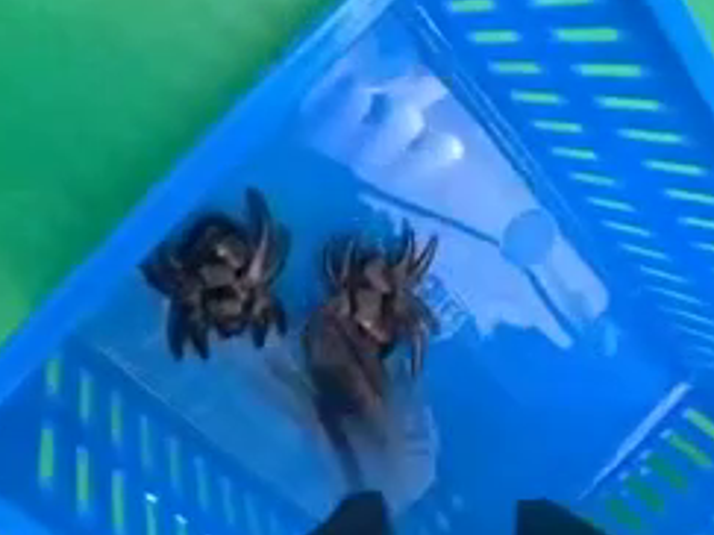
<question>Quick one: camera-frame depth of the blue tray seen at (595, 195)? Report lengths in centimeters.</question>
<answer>16.9 centimeters</answer>
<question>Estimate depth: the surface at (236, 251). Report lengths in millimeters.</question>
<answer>155 millimeters</answer>
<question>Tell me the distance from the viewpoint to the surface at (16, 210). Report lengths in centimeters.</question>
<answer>15.5 centimeters</answer>
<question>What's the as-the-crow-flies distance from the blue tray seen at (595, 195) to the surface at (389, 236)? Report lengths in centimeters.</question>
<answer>3.7 centimeters</answer>
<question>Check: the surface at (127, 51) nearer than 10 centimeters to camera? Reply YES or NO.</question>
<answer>NO</answer>
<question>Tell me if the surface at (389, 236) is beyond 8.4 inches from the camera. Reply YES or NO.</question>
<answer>NO</answer>
